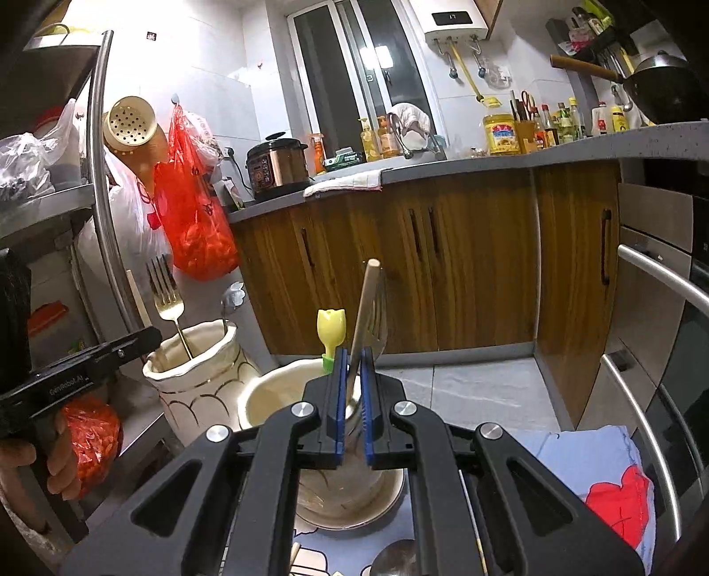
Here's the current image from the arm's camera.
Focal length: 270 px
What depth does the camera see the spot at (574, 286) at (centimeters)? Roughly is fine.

53 cm.

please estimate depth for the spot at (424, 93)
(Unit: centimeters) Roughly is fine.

127 cm.

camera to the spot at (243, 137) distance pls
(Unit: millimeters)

1194 mm.

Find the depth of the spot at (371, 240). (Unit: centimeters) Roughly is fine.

94 cm.

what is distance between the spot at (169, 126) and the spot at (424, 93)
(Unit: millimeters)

1365 mm.

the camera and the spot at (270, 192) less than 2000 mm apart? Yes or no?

Yes.

